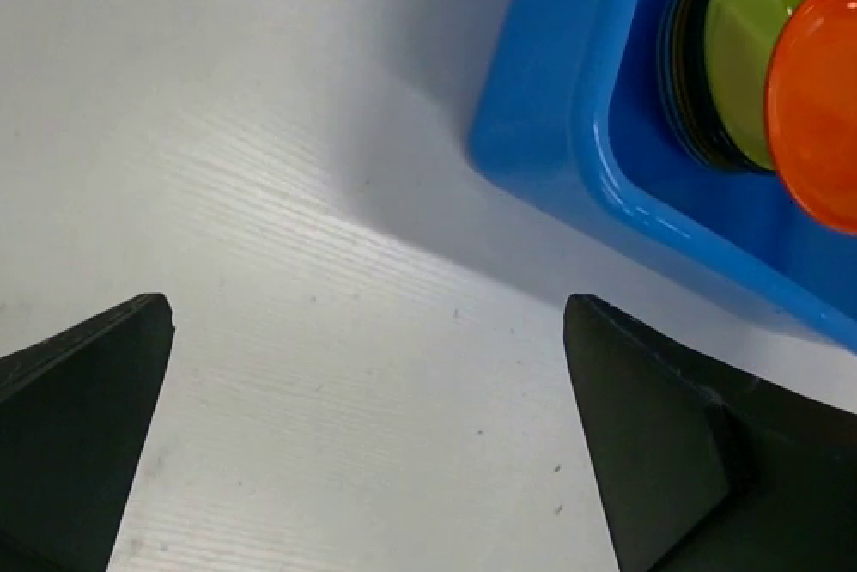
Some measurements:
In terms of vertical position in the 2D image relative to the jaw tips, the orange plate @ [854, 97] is further up.
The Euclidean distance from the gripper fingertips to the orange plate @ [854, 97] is 384 mm.
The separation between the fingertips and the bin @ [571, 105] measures 165 mm.
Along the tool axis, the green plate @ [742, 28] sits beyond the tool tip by 303 mm.
